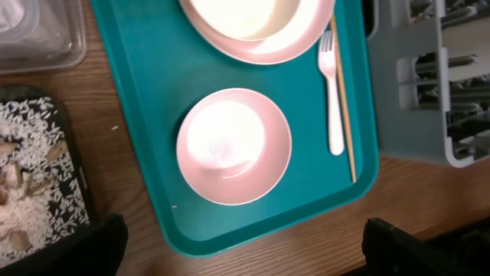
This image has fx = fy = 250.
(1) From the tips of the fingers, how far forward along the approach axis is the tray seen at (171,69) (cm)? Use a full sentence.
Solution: The tray seen at (171,69) lies ahead of the gripper tips, along the gripper axis, by 20.6 centimetres.
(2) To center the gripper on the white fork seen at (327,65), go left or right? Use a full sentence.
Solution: To reach the white fork seen at (327,65), the hand has to go right.
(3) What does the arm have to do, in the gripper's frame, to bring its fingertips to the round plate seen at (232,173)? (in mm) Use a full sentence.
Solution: The gripper should go 16 millimetres to the left, 97 millimetres down and 180 millimetres forward.
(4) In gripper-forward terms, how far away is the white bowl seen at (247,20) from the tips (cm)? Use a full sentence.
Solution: Along the gripper's pointing direction, the white bowl seen at (247,20) lies ahead of the fingertips by 24.0 centimetres.
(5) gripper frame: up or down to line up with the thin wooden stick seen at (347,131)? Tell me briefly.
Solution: Move the gripper down.
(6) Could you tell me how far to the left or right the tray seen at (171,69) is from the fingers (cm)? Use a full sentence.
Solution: Centering the tool tip on the tray seen at (171,69) calls for a sideways translation of 8.1 centimetres to the left.
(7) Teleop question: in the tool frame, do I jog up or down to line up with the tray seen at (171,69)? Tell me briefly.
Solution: It's up.
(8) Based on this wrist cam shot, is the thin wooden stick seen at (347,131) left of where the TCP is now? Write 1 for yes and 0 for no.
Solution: 0
